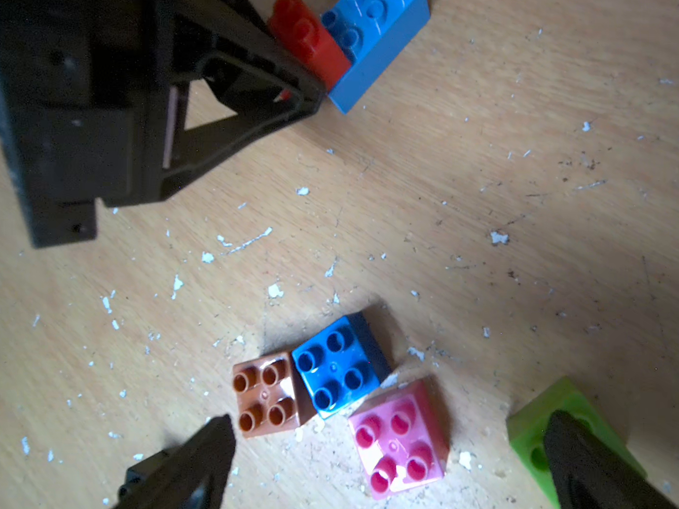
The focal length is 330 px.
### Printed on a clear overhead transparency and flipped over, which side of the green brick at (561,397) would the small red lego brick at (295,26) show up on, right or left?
Right

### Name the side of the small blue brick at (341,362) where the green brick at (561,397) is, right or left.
Right

